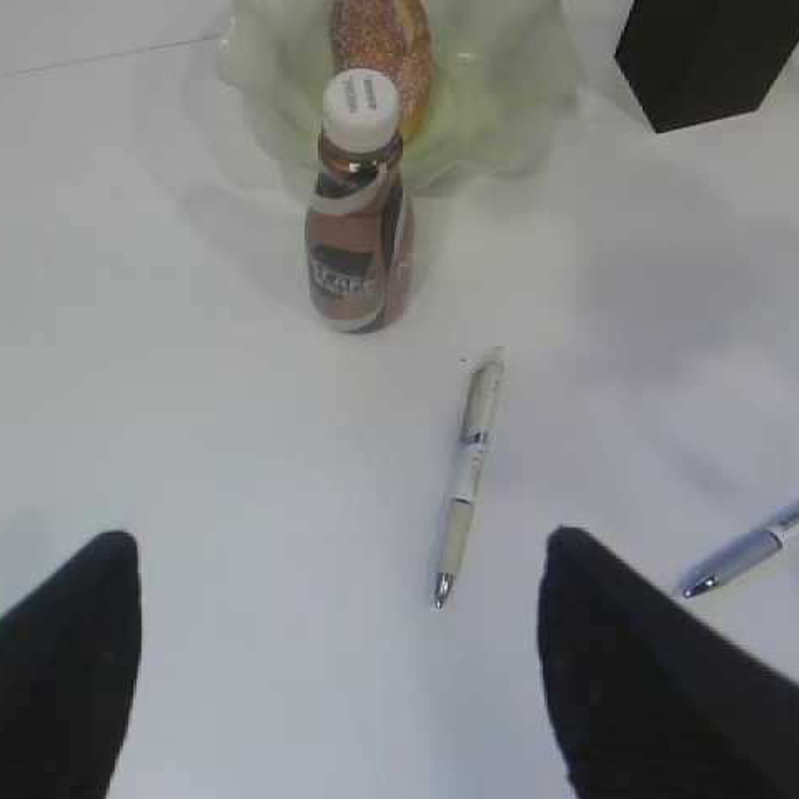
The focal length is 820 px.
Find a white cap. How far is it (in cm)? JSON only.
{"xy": [362, 104], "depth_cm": 33.5}
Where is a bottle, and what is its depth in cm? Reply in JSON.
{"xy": [358, 225], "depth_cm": 38.2}
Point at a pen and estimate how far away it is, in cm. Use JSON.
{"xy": [483, 390], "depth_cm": 44.7}
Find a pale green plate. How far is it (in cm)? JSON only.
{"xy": [506, 62], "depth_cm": 53.1}
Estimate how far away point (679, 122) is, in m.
0.522
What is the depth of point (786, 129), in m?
0.524
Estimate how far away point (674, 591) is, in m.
0.407
